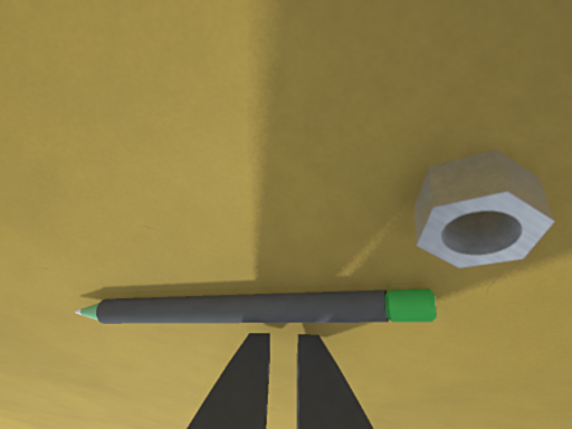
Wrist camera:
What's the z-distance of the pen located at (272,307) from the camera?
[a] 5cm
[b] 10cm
b
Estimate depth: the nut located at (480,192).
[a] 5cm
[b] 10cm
a
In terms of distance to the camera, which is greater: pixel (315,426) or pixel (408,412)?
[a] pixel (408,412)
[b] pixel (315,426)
a
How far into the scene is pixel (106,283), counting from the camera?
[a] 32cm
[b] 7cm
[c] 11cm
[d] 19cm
c
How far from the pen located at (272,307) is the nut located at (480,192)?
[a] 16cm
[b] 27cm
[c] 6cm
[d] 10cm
c
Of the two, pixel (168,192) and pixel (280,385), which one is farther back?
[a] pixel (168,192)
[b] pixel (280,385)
b
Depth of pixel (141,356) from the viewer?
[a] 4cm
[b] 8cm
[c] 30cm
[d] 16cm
d
